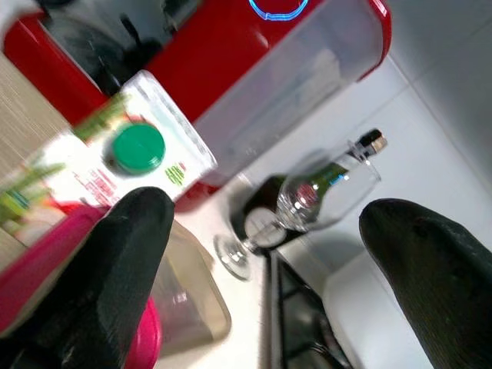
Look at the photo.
> At what distance from the camera does the dark bottle at 257,219 appear in cm?
42.2 centimetres
> I'm about to grab the green cap at 139,148. How wide is it in cm?
2.7 centimetres
> Work out how far the green cap at 139,148 is from the camera's viewpoint. (in cm)
16.7 centimetres
